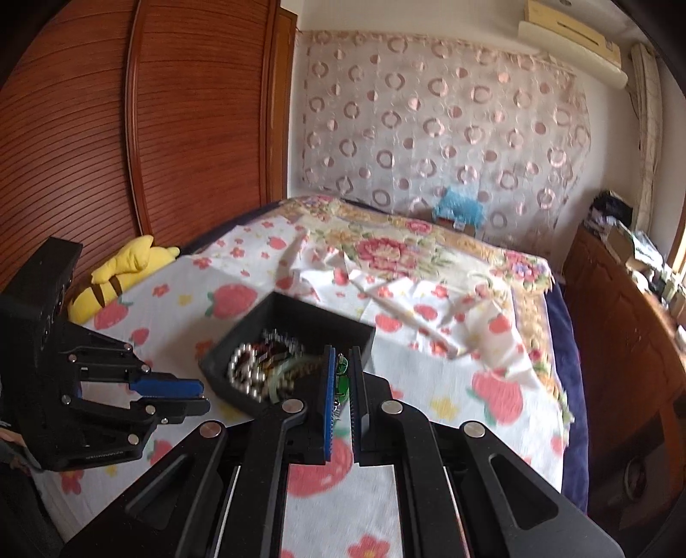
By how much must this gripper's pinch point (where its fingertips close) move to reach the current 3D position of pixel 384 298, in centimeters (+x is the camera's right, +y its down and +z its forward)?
(12.9, -0.7, 67.1)

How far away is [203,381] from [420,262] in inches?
36.81

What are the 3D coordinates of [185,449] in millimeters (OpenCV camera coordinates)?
(-44, 45, 54)

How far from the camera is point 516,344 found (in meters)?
0.556

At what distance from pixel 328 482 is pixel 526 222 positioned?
6.640 ft

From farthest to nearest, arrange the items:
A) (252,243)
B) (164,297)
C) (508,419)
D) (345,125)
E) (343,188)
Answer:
(343,188), (345,125), (252,243), (164,297), (508,419)

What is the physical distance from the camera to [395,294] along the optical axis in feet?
2.709

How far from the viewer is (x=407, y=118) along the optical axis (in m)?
1.570

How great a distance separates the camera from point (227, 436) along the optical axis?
0.066 metres

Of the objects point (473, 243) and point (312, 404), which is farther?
point (473, 243)

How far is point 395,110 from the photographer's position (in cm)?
157.4

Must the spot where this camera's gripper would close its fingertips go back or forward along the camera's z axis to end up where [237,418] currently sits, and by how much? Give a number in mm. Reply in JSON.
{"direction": "forward", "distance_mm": 93}

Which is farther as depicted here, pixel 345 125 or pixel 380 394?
pixel 345 125

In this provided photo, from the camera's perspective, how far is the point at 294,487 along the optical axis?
0.175 m

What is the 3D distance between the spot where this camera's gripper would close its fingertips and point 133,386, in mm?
151

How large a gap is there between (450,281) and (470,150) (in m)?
1.219

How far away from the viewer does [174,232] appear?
2.869 feet

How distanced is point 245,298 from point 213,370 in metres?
0.155

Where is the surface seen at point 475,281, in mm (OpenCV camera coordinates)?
(528, -31, 951)

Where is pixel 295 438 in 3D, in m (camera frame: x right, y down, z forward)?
(-0.014, 0.045, 0.069)

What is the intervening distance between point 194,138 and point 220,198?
31.4 centimetres

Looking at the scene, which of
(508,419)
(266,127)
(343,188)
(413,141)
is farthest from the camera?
(343,188)

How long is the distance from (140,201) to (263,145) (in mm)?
693

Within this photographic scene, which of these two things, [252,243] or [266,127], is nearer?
[252,243]

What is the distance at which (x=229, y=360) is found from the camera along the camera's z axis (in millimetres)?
249

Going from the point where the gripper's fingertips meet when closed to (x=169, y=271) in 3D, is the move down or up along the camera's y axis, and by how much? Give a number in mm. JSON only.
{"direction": "up", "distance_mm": 68}

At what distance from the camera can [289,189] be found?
90.16 inches
